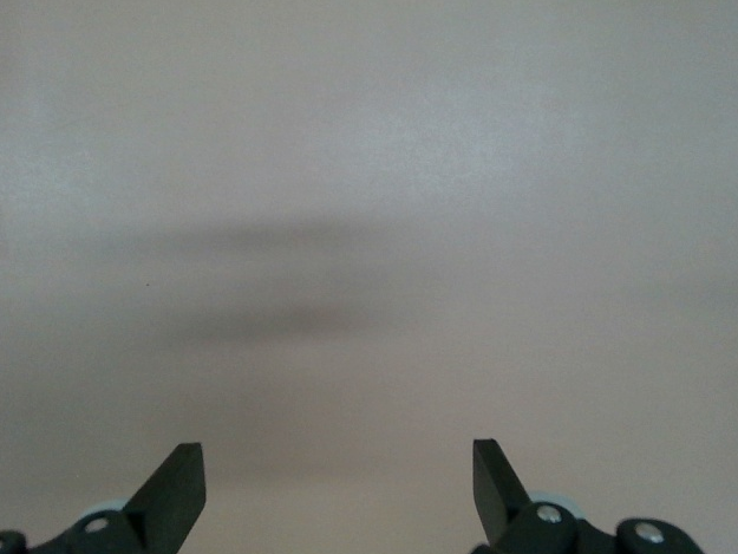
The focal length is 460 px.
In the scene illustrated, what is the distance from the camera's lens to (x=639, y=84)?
0.49m

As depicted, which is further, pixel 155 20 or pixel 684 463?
pixel 684 463

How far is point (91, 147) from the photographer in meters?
0.51

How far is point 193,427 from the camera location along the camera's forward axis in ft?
1.89

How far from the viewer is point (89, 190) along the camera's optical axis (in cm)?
51.6

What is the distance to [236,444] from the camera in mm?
580

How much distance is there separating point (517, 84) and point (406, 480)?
0.49 m

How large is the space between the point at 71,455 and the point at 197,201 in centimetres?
37.5

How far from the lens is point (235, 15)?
477mm

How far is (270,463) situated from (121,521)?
0.52 meters

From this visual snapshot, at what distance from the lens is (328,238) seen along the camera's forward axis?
0.53m

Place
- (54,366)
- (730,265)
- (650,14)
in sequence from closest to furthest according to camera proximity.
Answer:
1. (650,14)
2. (730,265)
3. (54,366)

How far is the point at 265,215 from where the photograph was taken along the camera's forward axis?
0.52 m

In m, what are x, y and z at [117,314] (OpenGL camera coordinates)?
(-0.302, -0.045, -0.547)

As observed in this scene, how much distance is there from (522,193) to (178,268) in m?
0.40

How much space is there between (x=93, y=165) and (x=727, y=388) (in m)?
0.80

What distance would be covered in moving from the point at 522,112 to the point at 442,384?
326 millimetres

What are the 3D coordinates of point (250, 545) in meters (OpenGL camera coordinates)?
(-0.159, -0.362, -0.610)

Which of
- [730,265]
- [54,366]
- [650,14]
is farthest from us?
[54,366]

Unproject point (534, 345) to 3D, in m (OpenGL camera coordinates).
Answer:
(0.200, -0.083, -0.549)

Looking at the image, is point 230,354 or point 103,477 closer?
point 230,354

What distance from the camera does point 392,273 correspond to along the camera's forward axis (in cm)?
53.2

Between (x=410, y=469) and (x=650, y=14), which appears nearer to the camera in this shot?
(x=650, y=14)
